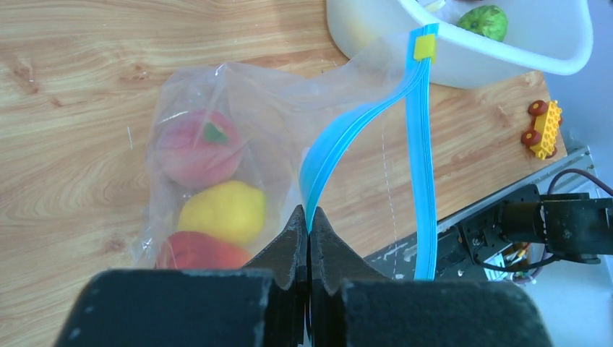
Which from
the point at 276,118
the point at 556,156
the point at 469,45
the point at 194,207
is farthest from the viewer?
the point at 556,156

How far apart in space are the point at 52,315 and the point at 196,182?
6.48 inches

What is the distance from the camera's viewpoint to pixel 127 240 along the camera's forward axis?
294mm

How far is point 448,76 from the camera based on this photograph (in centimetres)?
41.4

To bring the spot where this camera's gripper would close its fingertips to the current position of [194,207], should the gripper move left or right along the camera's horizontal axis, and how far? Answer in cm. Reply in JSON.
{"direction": "left", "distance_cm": 10.2}

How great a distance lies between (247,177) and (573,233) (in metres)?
0.402

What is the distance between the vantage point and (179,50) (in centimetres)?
33.1

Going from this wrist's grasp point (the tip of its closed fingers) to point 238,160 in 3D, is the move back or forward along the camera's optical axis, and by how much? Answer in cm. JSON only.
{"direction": "forward", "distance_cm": 16.7}

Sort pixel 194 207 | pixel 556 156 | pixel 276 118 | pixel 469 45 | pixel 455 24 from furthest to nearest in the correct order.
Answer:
pixel 556 156 → pixel 455 24 → pixel 276 118 → pixel 469 45 → pixel 194 207

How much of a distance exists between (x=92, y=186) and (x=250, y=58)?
0.211 meters

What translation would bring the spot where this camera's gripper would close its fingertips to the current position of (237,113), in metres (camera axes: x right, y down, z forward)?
(-0.079, -0.086, 0.188)

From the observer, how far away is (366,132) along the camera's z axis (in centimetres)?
41.7

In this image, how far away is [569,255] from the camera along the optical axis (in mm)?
396

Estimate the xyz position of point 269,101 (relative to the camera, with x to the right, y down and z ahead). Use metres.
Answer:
(-0.048, -0.086, 0.358)

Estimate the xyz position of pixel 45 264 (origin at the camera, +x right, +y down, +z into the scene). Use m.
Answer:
(-0.231, 0.076, 0.268)

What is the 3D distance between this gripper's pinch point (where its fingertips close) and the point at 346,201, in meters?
0.249

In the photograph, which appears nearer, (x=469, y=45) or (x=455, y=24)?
(x=469, y=45)

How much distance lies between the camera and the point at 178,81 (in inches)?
12.86

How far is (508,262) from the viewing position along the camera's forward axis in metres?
0.506

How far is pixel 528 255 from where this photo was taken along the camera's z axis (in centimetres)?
52.4

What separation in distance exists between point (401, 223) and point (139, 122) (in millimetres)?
337

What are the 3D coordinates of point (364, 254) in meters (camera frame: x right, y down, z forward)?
(0.067, 0.099, 0.398)

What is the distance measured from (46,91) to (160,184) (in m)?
0.128

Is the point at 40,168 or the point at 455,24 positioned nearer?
the point at 40,168

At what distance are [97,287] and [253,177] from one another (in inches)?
11.15

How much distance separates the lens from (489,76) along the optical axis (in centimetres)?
40.3
